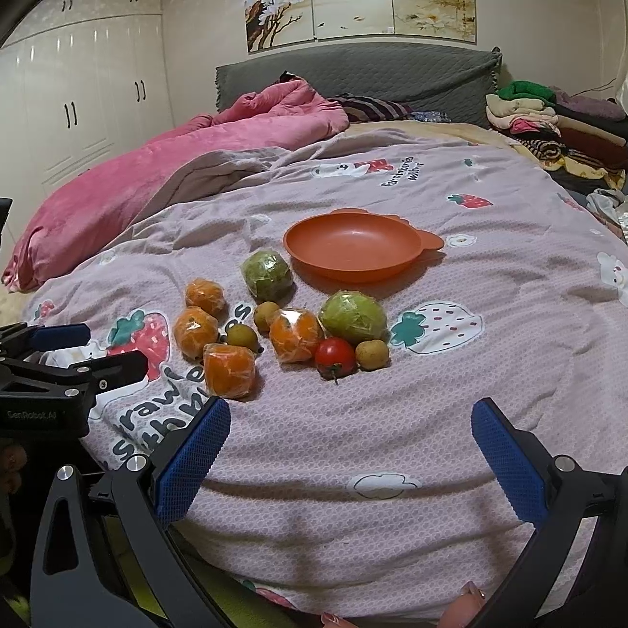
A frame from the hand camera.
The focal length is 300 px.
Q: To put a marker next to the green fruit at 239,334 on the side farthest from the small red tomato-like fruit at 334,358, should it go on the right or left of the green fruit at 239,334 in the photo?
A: left
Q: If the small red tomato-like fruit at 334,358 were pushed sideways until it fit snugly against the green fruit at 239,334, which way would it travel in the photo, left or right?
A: left
